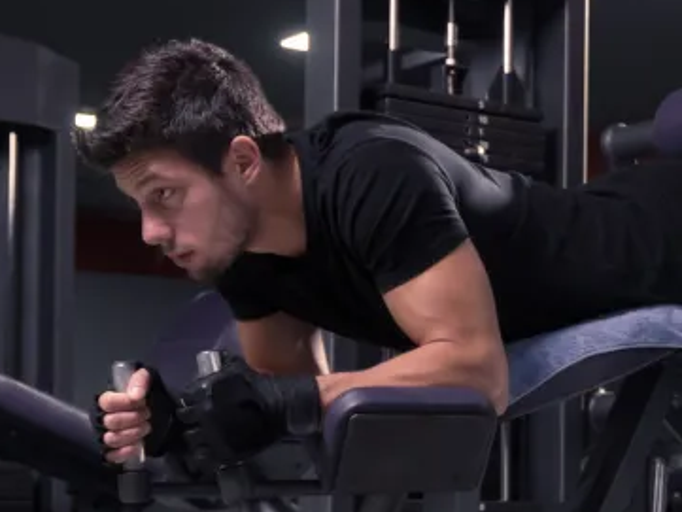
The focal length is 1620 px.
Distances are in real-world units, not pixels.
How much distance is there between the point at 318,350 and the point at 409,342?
0.21 metres

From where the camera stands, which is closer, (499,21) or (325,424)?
(325,424)

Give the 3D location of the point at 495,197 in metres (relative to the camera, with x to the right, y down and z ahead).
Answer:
(0.18, -0.07, 1.90)

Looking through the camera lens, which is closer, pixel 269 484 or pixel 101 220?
pixel 269 484

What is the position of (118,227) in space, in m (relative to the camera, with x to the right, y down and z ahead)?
(-1.80, -0.23, 13.22)

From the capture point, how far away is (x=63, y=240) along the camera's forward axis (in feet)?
12.0

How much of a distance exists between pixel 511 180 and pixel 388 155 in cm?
28

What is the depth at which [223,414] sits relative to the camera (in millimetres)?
1481

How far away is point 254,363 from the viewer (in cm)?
208

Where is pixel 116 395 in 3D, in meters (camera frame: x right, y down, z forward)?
(-0.22, 0.14, 1.61)

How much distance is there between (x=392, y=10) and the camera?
258cm

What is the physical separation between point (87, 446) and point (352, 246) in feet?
4.77

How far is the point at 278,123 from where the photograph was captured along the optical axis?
1870mm

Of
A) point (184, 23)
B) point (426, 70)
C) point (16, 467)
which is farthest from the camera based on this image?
point (184, 23)

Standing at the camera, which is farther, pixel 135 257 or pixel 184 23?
pixel 135 257

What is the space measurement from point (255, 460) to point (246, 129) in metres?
0.37

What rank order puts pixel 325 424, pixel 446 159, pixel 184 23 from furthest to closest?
pixel 184 23 → pixel 446 159 → pixel 325 424

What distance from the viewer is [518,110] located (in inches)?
102

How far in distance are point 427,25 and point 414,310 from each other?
123 centimetres

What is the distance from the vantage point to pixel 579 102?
8.86 feet

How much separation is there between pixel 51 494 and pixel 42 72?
940mm

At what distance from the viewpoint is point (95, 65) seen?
8830 mm

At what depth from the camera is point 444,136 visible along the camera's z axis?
97.7 inches
